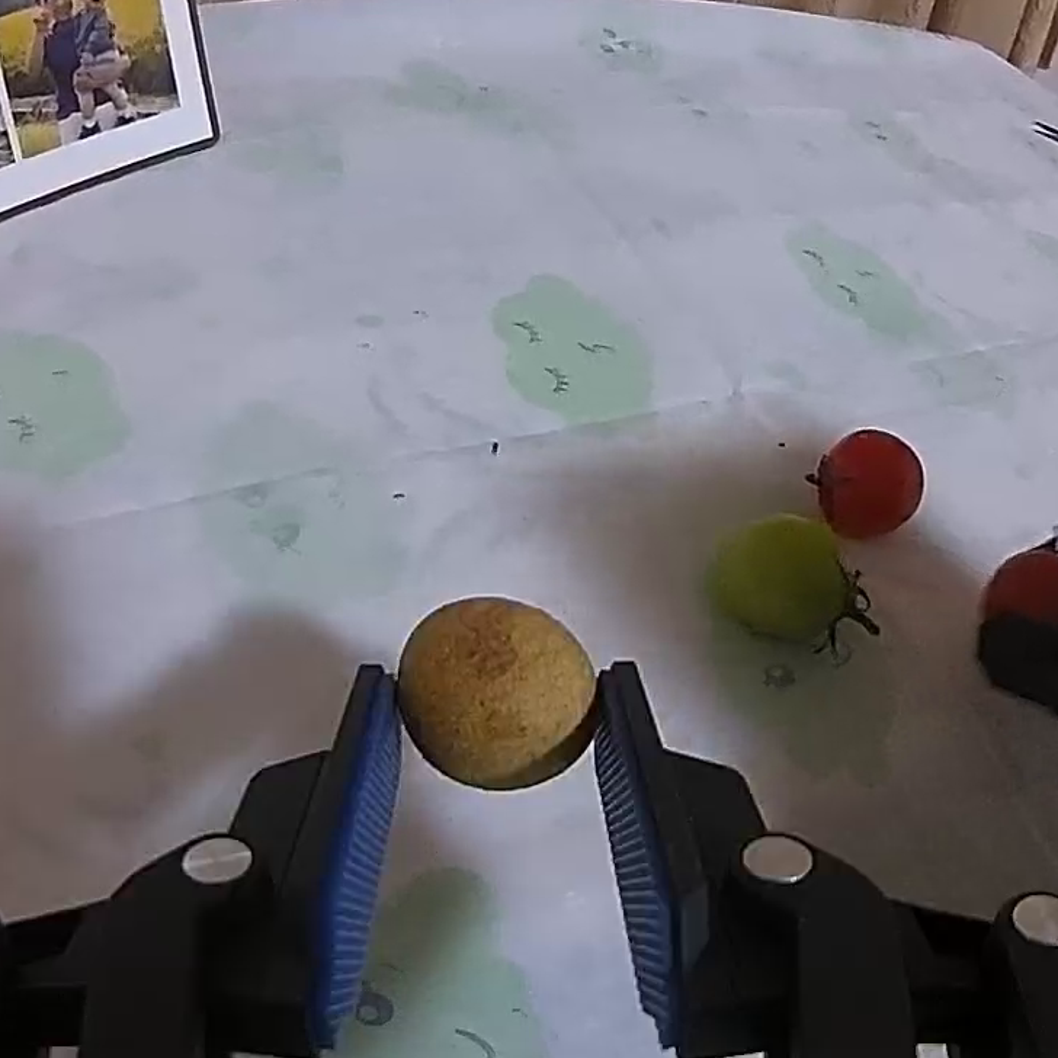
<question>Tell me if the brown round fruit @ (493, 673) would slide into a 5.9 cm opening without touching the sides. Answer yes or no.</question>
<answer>yes</answer>
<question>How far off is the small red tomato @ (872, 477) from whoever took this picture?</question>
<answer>Close to 0.207 m.</answer>
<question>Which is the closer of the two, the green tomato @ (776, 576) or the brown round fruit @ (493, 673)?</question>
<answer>The brown round fruit is closer.</answer>
